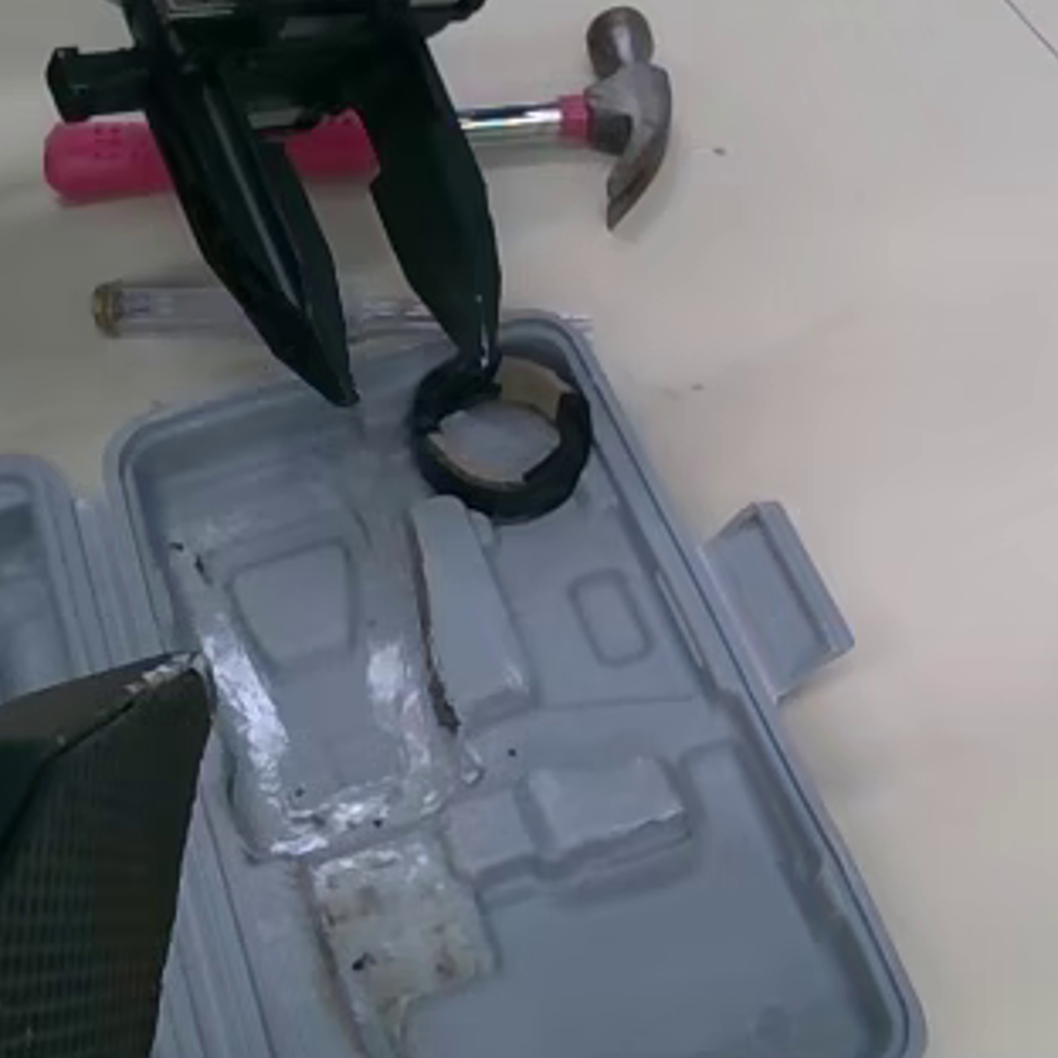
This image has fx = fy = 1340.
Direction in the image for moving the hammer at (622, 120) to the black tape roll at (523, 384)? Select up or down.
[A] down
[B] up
A

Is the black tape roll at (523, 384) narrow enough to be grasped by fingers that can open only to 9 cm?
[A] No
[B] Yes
B

